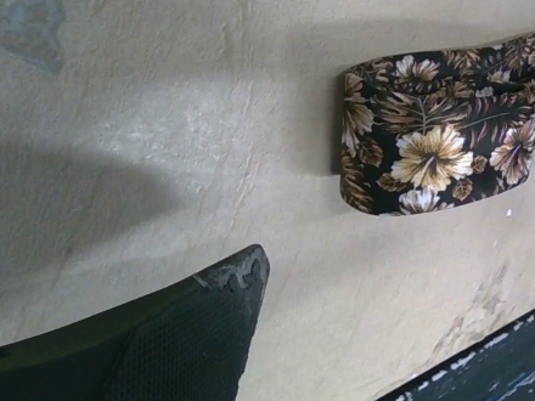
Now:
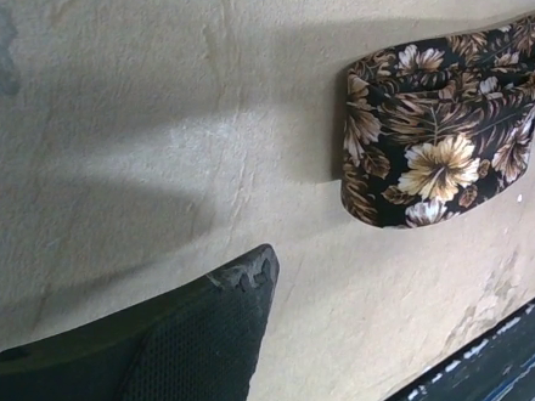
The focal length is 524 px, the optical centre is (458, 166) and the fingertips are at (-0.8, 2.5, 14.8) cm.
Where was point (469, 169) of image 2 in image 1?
[462, 162]
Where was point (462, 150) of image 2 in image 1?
[451, 141]
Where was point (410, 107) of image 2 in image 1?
[399, 98]
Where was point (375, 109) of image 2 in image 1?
[368, 101]
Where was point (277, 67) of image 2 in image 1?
[286, 67]
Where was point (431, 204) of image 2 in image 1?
[423, 193]
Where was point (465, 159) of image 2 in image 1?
[455, 151]
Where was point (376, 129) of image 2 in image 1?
[369, 119]
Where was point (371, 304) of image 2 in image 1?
[362, 302]
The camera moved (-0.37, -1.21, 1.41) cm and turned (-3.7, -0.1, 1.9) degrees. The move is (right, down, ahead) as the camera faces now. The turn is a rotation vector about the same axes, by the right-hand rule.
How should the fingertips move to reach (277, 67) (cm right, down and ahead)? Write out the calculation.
In image 1: (286, 67)
Lens distortion: small
With the camera's turn undone = (286, 67) rotated by (3.7, 0.1, -1.9) degrees = (281, 37)
Parallax in y = 37 − 67 = -30 px
Pixels from centre = 37 − 166 = -129 px
Depth = (focal length × move down − pixels from centre × move ahead) / parallax = (524 × (-1.21) − (-129) × 1.41) / (-30) = (-634.04 − (-181.89)) / (-30) = -452.15 / (-30) = 15.1 cm
Right of the camera = (x − centre x) × depth / focal length = (277 − 458) × 15.1 / 524 = -5.2 cm
Down from the camera = (y − centre y) × depth / focal length = (67 − 166) × 15.1 / 524 = -2.9 cm
Offset = (right, down, depth) − fingertips = (-5.2, -2.9, 15.1) − (-0.8, 2.5, 14.8) = (-4.4, -5.4, 0.3) cm
Between the fingers? no
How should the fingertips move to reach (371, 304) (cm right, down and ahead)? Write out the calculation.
In image 1: (362, 302)
Lens distortion: small
With the camera's turn undone = (362, 302) rotated by (3.7, 0.1, -1.9) degrees = (368, 269)
Parallax in y = 269 − 304 = -35 px
Pixels from centre = 269 − 166 = 103 px
Depth = (focal length × move down − pixels from centre × move ahead) / parallax = (524 × (-1.21) − 103 × 1.41) / (-35) = (-634.04 − 145.23) / (-35) = -779.27 / (-35) = 22.3 cm
Right of the camera = (x − centre x) × depth / focal length = (371 − 458) × 22.3 / 524 = -3.7 cm
Down from the camera = (y − centre y) × depth / focal length = (304 − 166) × 22.3 / 524 = 5.9 cm
Offset = (right, down, depth) − fingertips = (-3.7, 5.9, 22.3) − (-0.8, 2.5, 14.8) = (-2.9, 3.4, 7.5) cm
Between the fingers? no
